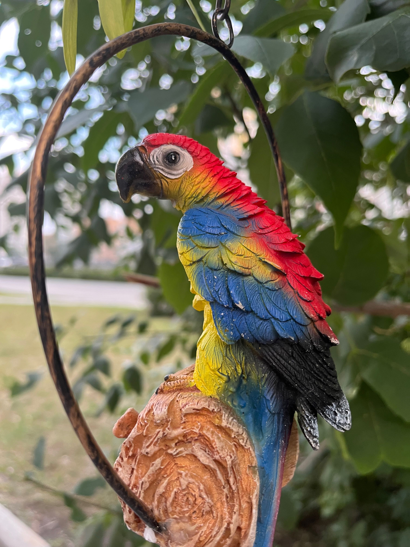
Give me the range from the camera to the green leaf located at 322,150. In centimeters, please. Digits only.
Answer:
33.3
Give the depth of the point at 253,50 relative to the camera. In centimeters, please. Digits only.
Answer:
29.0
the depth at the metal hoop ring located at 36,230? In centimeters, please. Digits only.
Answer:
21.6
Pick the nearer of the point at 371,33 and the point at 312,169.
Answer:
point at 371,33
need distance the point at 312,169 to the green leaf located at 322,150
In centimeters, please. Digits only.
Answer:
1.2
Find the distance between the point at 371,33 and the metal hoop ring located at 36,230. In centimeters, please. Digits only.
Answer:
18.0
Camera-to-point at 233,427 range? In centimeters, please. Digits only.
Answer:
26.8
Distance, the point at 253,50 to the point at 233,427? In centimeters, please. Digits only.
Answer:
17.2
